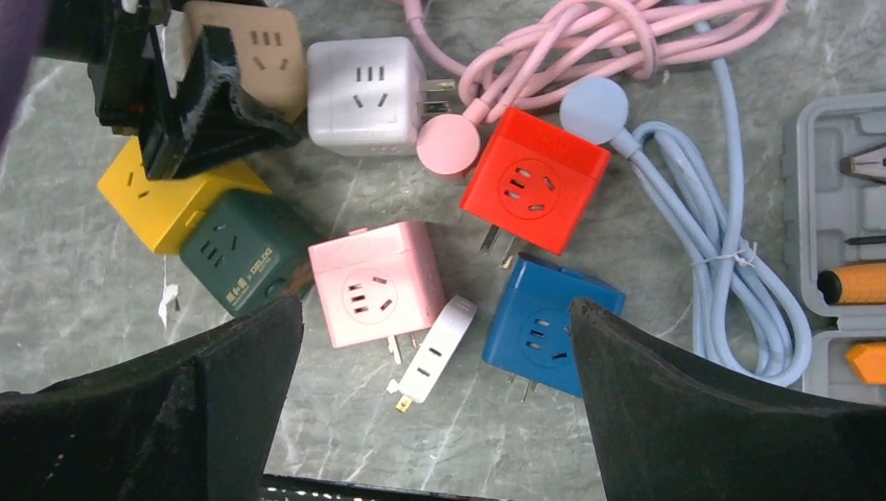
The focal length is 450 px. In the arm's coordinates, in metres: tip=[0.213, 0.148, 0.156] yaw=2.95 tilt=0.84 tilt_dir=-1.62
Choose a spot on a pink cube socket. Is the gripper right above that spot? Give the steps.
Pink cube socket: at (376, 276)
Going straight down, the gripper lands at: (480, 268)
Gap right in the image ≈ -0.050 m
Gap up in the image ≈ 0.000 m
Image right, in the arm's axes = (cos(yaw), sin(yaw)) = (cos(2.95), sin(2.95)) = (-0.982, 0.190)
Image up, in the arm's axes = (-sin(yaw), cos(yaw)) = (-0.190, -0.982)
Move = gap right * image right + gap up * image up = -0.050 * (-0.982, 0.190) + 0.000 * (-0.190, -0.982) = (0.049, -0.010) m
Target = tip + move = (0.213, 0.148) + (0.049, -0.010) = (0.262, 0.138) m
Length of the move = sqrt(0.049^2 + (-0.010)^2) = 0.050 m
Lined up (within 0.02 m)? 0.050 >= 0.02, so no
